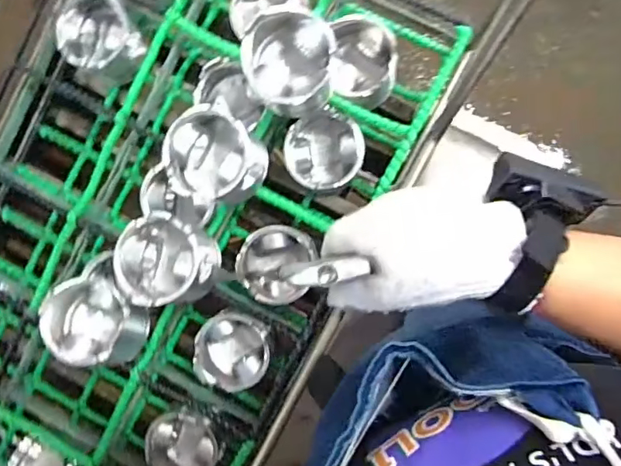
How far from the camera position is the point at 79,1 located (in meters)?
0.62

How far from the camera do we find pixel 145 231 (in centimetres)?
54.5

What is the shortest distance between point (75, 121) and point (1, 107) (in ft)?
0.34

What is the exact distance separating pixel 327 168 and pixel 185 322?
279mm

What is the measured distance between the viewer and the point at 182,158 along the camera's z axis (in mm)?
521

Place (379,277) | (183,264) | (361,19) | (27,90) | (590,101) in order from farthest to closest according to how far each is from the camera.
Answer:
1. (590,101)
2. (27,90)
3. (361,19)
4. (183,264)
5. (379,277)

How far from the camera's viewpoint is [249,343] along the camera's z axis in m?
0.65

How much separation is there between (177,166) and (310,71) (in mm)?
170

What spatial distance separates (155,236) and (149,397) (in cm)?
26.2

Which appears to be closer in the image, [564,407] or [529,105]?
[564,407]

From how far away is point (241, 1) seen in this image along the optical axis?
59.1 centimetres

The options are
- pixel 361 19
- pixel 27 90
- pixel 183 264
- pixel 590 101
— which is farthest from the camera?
pixel 590 101

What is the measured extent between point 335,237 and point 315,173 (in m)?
0.27

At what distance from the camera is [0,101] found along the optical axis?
2.014 ft

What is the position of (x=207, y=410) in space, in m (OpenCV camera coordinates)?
(-0.127, 0.218, 0.616)

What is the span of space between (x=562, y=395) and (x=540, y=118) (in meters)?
1.22

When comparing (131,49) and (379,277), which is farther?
(131,49)

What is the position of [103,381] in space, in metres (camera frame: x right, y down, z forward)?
(-0.298, 0.214, 0.717)

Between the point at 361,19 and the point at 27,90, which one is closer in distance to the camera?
the point at 361,19

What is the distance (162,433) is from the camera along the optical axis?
0.63m

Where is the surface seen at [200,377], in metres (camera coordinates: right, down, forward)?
(-0.131, 0.173, 0.598)

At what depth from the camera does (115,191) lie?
661 mm

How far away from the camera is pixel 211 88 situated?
0.63 m
